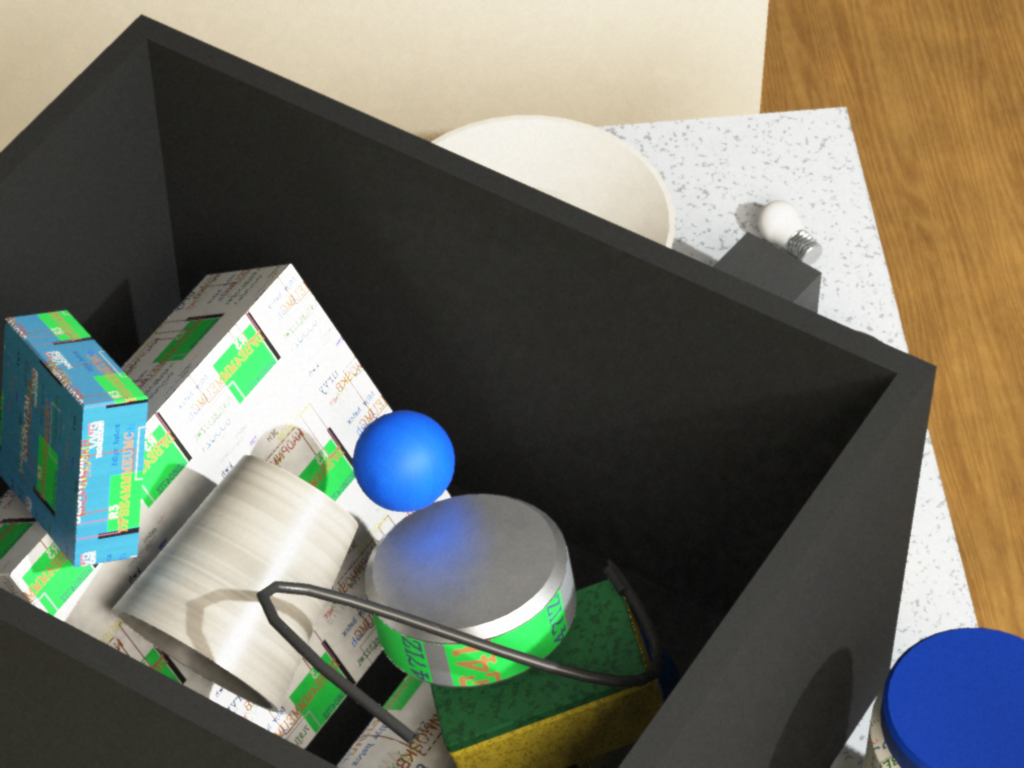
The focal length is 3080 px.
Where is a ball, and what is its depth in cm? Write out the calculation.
Pixel: (403, 461)
Opposite edges: (398, 511), (408, 411)
Apparent size = √((408 − 398)² + (511 − 411)²) = 100 px
Physical size ≈ 4.2 cm
Distance = focal length × physical size ÷ apparent size = 3080 × 4.2 ÷ 100 = 129.4 cm
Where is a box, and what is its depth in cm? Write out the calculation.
Pixel: (72, 437)
Opposite edges: (67, 558), (78, 323)
Apparent size = √((78 − 67)² + (558 − 323)²) = 235 px
Physical size ≈ 9.8 cm
Distance = focal length × physical size ÷ apparent size = 3080 × 9.8 ÷ 235 = 128.4 cm
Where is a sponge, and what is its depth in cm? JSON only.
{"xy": [554, 704], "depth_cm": 125.4}
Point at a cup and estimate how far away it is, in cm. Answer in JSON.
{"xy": [227, 576], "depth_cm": 123.4}
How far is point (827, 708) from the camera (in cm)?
133.2
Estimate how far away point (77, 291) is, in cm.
141.7
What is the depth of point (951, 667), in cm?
123.8
